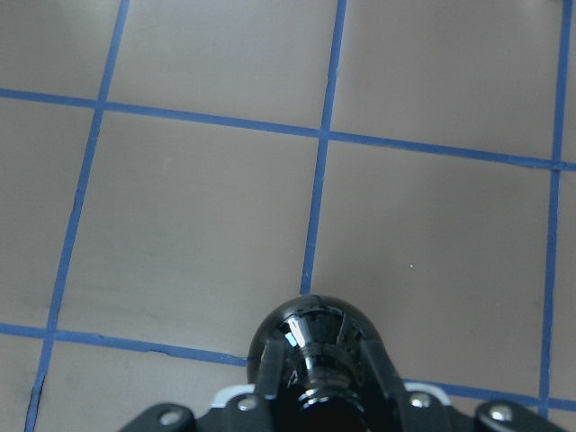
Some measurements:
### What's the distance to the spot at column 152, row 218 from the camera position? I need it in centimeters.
42.4 centimeters

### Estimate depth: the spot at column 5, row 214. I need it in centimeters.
42.5 centimeters

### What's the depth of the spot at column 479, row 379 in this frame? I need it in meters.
0.401 meters

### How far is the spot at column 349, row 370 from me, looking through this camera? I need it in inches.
6.2 inches

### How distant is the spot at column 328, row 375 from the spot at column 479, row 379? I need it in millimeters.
322 millimeters

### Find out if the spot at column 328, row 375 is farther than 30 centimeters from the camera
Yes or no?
No

